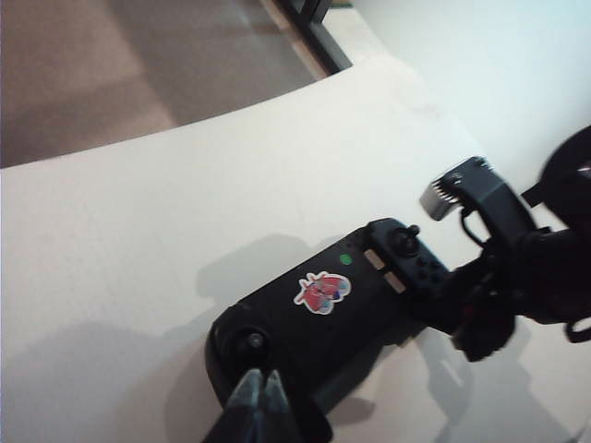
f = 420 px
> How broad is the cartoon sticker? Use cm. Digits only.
3.6
